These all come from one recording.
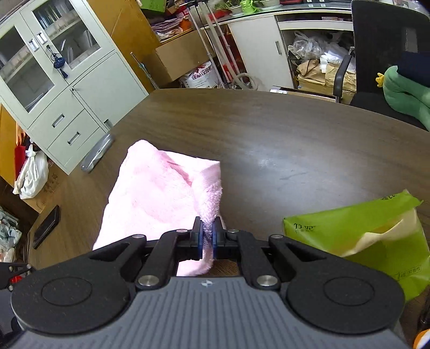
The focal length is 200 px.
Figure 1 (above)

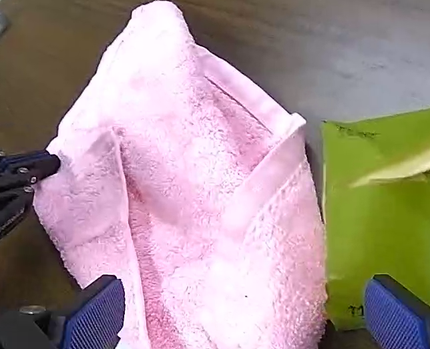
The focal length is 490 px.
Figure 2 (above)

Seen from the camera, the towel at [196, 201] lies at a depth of 288 mm.
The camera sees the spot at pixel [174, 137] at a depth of 306 mm.
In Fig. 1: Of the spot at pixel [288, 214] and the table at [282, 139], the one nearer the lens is the spot at pixel [288, 214].
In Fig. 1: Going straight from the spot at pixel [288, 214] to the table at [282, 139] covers 127 mm.
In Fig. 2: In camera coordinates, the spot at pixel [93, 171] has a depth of 327 mm.
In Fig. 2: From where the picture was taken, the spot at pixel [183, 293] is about 269 mm away.
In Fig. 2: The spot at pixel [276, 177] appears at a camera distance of 270 mm.
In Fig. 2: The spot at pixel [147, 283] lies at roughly 281 mm from the camera.
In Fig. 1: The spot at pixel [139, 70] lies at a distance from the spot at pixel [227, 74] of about 713 mm.
